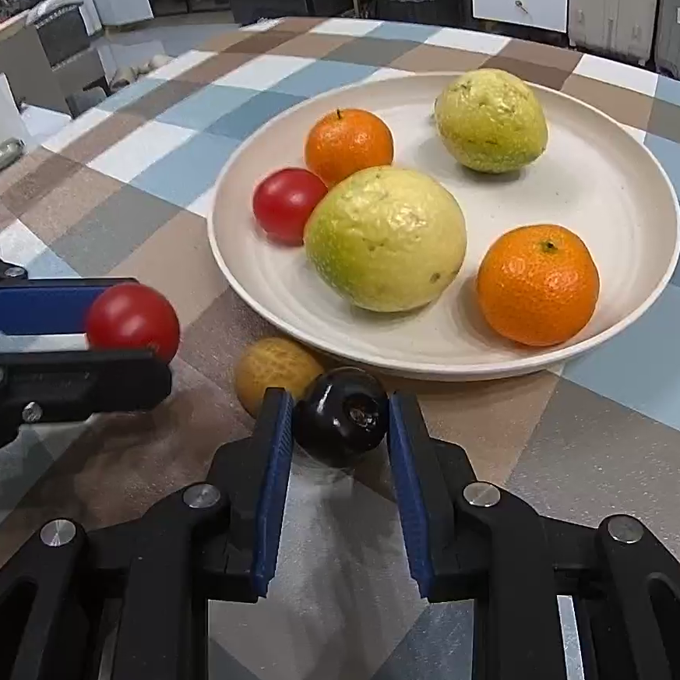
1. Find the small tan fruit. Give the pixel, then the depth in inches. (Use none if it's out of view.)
(x=273, y=369), 5.4 in
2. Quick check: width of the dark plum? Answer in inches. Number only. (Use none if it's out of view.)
0.9
